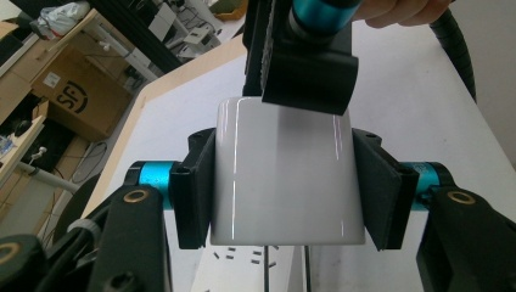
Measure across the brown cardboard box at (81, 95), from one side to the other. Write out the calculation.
True size ≈ 58.1 cm
Opposite edges: (60, 122), (102, 71)
Size in pixels = √((102 − 60)² + (122 − 71)²) = 66 px
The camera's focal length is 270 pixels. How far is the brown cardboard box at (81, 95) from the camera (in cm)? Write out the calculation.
Depth = focal length × true size ÷ size in pixels = 270 × 58.1 ÷ 66 = 237.7 cm
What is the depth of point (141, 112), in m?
0.549
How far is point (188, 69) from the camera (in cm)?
58.2
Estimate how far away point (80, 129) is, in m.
2.309
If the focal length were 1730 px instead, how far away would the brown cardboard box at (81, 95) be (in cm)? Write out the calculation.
Depth = focal length × true size ÷ size in pixels = 1730 × 58.1 ÷ 66 = 1522.9 cm
